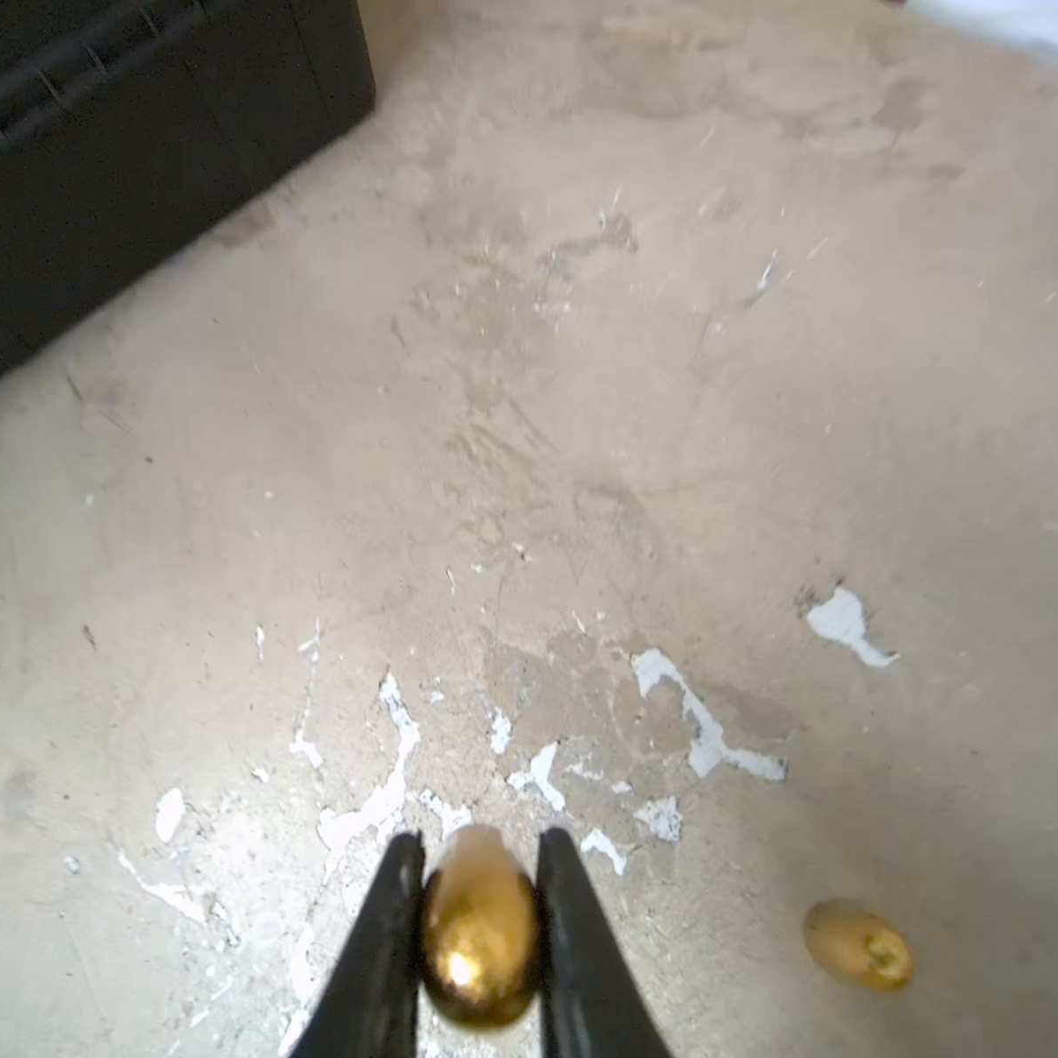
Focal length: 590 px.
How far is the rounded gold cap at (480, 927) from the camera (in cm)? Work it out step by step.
True span ≈ 1.5 cm
Endpoints: (422, 927), (539, 927)
Span in the image = 539 - 422 = 117 px
Distance from the camera = focal length * true span / span in the image = 590 * 1.5 / 117 = 7.6 cm
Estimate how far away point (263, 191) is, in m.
0.401
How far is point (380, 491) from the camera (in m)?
0.288
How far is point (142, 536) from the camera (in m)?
0.301
